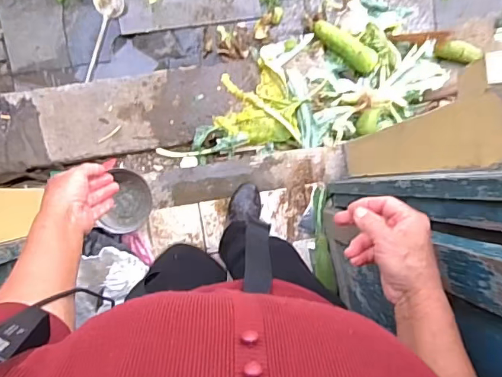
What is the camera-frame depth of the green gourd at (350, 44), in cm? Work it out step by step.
Opposite edges: (313, 24), (374, 68)
Physical size parallel to the image plane ≈ 25.5 cm
Apparent size = √((374 − 313)² + (68 − 24)²) = 75 px
Focal length ≈ 460 px
Distance = focal length × physical size ÷ apparent size = 460 × 25.5 ÷ 75 = 156.4 cm
